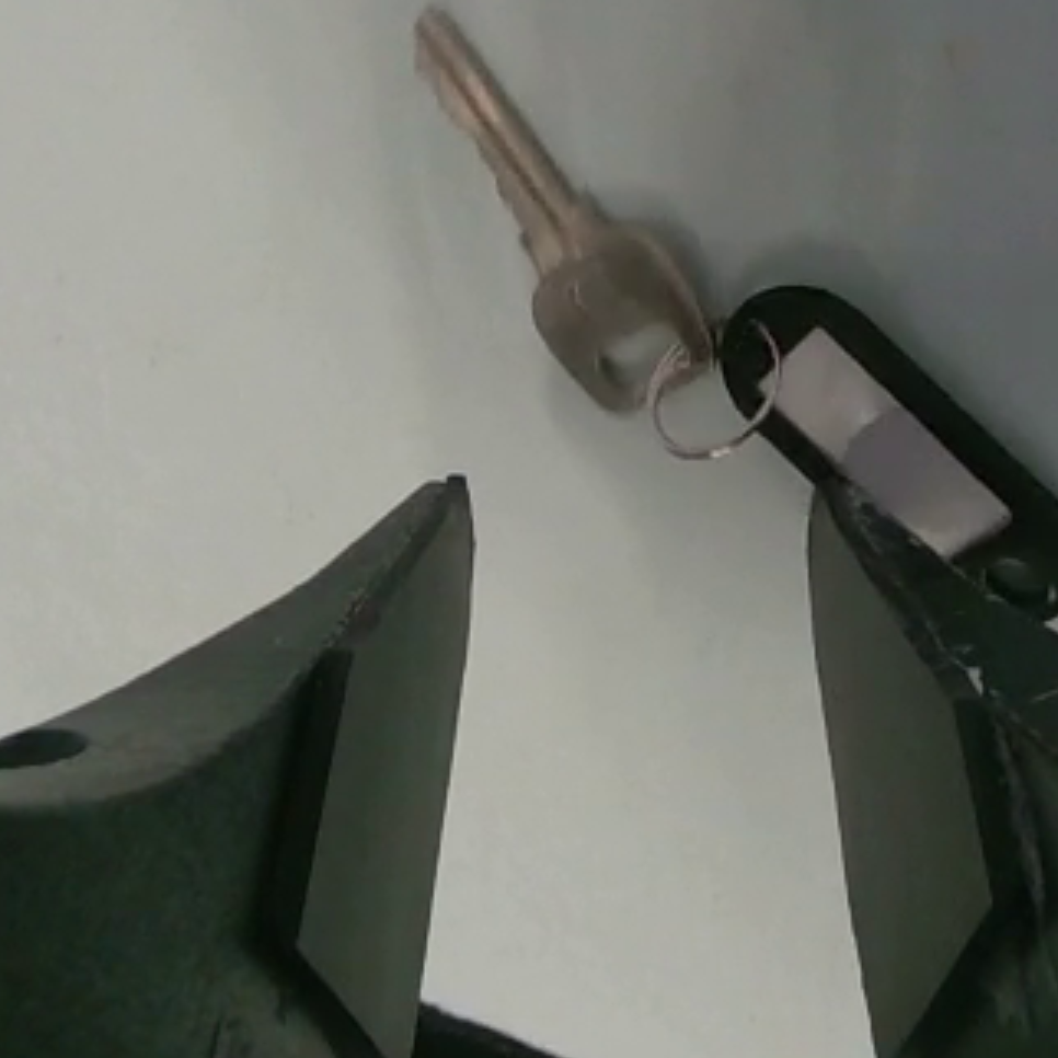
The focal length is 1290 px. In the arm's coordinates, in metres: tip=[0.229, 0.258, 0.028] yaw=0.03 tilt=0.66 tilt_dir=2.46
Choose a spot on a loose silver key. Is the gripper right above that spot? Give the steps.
Loose silver key: at (560, 244)
Where the gripper would land: (699, 458)
Offset right in the picture ≈ -0.018 m
Offset up in the picture ≈ 0.026 m
Picture right, in the arm's axes = (cos(yaw), sin(yaw)) = (cos(0.03), sin(0.03)) = (1.000, 0.030)
Picture up, in the arm's axes = (-sin(yaw), cos(yaw)) = (-0.030, 1.000)
Move = offset right × picture right + offset up × picture up = -0.018 × (1.000, 0.030) + 0.026 × (-0.030, 1.000) = (-0.019, 0.025) m
New position = tip + move = (0.229, 0.258) + (-0.019, 0.025) = (0.210, 0.283) m
Distance to move = √((-0.019)² + 0.025²) = 0.031 m
Lined up (within 0.02 m)? 0.031 ≥ 0.02, so no
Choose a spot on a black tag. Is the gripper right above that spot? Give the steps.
Black tag: at (915, 451)
Where the gripper would land: (699, 458)
Offset right in the picture ≈ 0.028 m
Offset up in the picture ≈ 0.011 m
Picture right, in the arm's axes = (cos(yaw), sin(yaw)) = (cos(0.03), sin(0.03)) = (1.000, 0.030)
Picture up, in the arm's axes = (-sin(yaw), cos(yaw)) = (-0.030, 1.000)
Move = offset right × picture right + offset up × picture up = 0.028 × (1.000, 0.030) + 0.011 × (-0.030, 1.000) = (0.028, 0.012) m
New position = tip + move = (0.229, 0.258) + (0.028, 0.012) = (0.257, 0.270) m
Distance to move = √(0.028² + 0.012²) = 0.030 m
Lined up (within 0.02 m)? 0.030 ≥ 0.02, so no
